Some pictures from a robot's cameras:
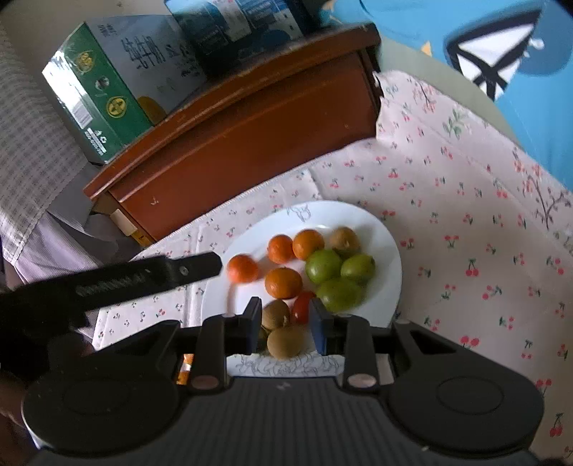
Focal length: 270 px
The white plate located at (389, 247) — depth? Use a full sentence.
The estimated depth of the white plate located at (389, 247) from the camera is 218mm.
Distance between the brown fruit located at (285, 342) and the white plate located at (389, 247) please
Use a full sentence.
The distance separating the brown fruit located at (285, 342) and the white plate located at (389, 247) is roughly 117mm.
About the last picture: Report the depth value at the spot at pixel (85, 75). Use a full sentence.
The image puts the spot at pixel (85, 75) at a depth of 224mm.
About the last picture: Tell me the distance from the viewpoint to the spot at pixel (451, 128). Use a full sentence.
The range from the camera to the spot at pixel (451, 128) is 197mm.
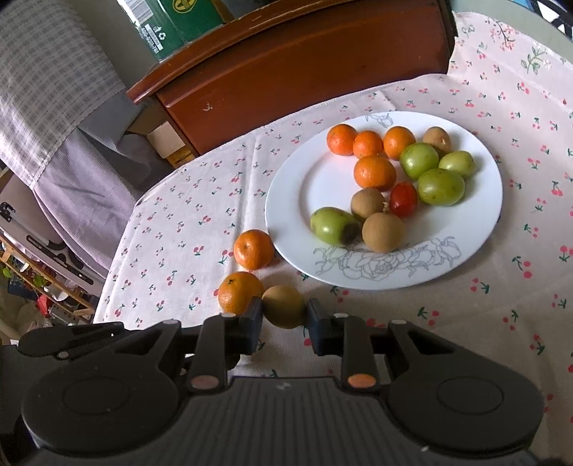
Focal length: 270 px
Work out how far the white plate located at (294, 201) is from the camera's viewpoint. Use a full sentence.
The white plate located at (294, 201) appears at a camera distance of 233mm.
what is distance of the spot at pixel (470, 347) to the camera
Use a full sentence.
The camera's distance to the spot at pixel (470, 347) comes out to 112mm.
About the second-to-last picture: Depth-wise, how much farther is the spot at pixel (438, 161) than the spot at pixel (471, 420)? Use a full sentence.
From the camera, the spot at pixel (438, 161) is more distant than the spot at pixel (471, 420) by 209mm.
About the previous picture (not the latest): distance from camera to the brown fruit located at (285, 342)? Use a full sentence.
In camera coordinates, the brown fruit located at (285, 342) has a depth of 194mm.
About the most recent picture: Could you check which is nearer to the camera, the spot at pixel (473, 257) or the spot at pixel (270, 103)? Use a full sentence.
Comparing the spot at pixel (473, 257) and the spot at pixel (270, 103), the smaller distance from the camera belongs to the spot at pixel (473, 257).
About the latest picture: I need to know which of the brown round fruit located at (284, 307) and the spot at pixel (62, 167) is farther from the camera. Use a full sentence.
Of the brown round fruit located at (284, 307) and the spot at pixel (62, 167), the more distant from the viewpoint is the spot at pixel (62, 167).
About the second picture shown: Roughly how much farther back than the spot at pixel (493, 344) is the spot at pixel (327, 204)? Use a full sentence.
From the camera, the spot at pixel (327, 204) is more distant than the spot at pixel (493, 344) by 115mm.
